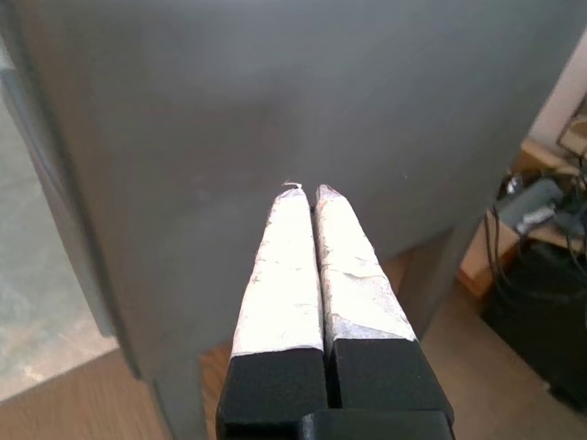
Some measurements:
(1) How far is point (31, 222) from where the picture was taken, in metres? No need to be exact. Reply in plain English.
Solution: From the viewpoint of this photo, point (31, 222) is 1.08 m away.
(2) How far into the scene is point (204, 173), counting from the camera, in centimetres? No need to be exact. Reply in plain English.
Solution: Point (204, 173) lies at roughly 23 cm from the camera.
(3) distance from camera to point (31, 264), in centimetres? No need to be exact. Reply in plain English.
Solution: Point (31, 264) has a depth from the camera of 98 cm.
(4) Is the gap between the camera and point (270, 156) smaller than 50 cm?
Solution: Yes
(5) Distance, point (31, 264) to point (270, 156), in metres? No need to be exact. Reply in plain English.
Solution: Between point (31, 264) and point (270, 156), the distance is 0.96 m.
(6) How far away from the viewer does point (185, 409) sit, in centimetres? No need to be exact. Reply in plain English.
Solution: The distance between the lens and point (185, 409) is 38 cm.
